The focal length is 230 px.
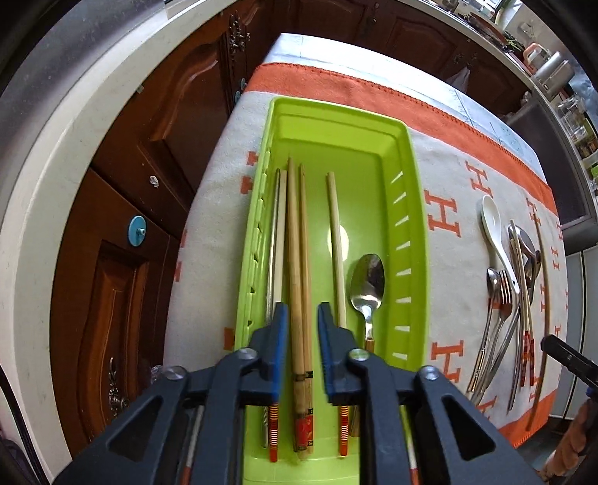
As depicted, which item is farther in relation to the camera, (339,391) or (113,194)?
(113,194)

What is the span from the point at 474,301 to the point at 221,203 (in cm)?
26.1

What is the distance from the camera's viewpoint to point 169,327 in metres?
0.151

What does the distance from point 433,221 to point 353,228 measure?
0.091 m

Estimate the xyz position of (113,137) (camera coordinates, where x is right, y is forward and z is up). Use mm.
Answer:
(-173, 150, 102)

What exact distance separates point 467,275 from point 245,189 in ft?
0.755

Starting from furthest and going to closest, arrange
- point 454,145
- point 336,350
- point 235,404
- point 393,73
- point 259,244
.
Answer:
point 393,73, point 454,145, point 259,244, point 336,350, point 235,404

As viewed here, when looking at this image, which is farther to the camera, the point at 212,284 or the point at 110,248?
the point at 110,248

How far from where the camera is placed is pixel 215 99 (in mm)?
377

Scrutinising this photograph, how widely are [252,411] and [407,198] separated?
7.85 inches

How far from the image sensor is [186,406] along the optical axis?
0.059 meters

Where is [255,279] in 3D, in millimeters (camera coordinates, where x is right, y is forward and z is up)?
(-28, 147, -24)

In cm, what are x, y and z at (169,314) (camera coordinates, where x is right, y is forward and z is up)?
(-10.1, 15.5, -5.5)

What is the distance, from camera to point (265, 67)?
234 mm

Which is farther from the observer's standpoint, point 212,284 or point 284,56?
point 284,56

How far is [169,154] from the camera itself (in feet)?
0.922

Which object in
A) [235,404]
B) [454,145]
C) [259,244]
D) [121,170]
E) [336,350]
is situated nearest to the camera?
[235,404]

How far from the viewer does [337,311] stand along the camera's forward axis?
163 mm

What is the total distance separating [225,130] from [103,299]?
0.722ft

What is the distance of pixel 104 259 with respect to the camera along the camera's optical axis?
0.177m

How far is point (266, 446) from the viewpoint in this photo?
0.127 meters

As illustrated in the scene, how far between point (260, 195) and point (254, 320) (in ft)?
0.272

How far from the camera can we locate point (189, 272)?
0.162 m
